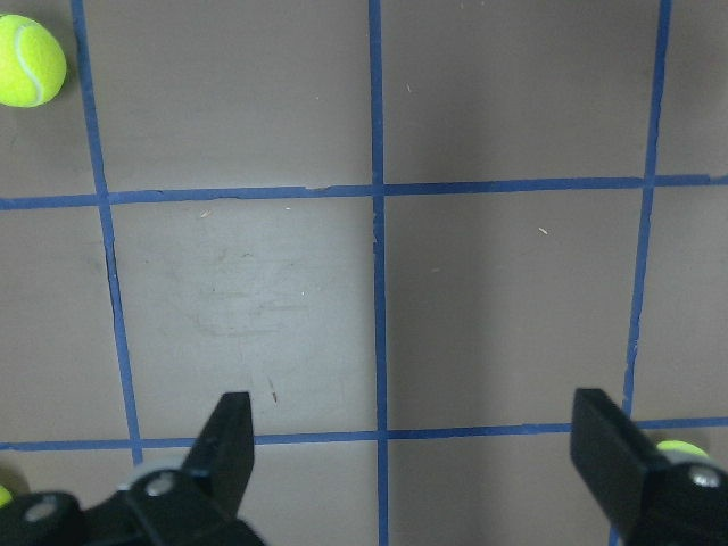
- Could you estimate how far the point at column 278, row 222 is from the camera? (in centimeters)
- I'd say 47 cm.
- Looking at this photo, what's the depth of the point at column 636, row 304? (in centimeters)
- Its depth is about 50 cm.
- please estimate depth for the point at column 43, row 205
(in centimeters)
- Looks like 46 cm.
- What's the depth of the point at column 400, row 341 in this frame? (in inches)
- Estimated at 20 in.
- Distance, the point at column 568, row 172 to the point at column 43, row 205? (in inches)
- About 18 in.
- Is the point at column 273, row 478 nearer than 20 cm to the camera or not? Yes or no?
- No
